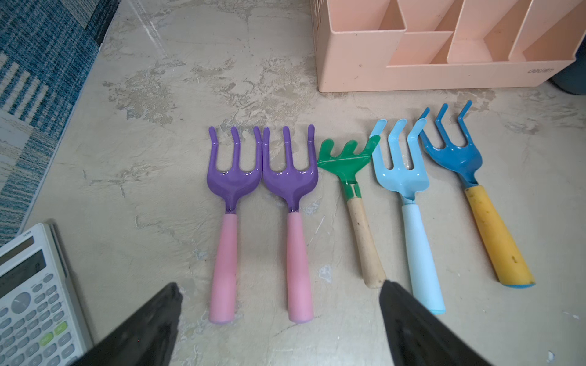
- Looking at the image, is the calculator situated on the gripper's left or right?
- Left.
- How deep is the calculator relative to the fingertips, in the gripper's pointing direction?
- Approx. 5.8 centimeters.
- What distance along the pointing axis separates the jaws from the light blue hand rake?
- Approx. 16.9 centimeters.
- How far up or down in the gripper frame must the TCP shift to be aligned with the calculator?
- 13.1 centimeters down.
